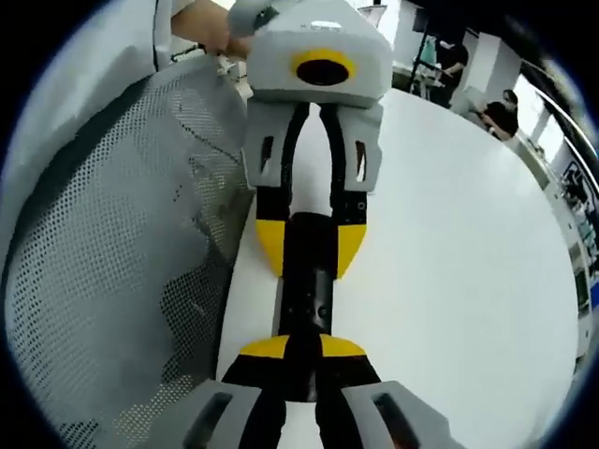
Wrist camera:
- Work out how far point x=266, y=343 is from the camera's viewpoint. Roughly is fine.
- 9 cm.
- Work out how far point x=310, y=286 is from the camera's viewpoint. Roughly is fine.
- 15 cm.
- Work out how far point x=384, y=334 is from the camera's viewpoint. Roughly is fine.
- 14 cm.
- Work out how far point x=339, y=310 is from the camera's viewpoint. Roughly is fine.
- 15 cm.
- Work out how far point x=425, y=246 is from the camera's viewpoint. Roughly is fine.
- 18 cm.
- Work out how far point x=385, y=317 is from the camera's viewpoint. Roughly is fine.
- 15 cm.
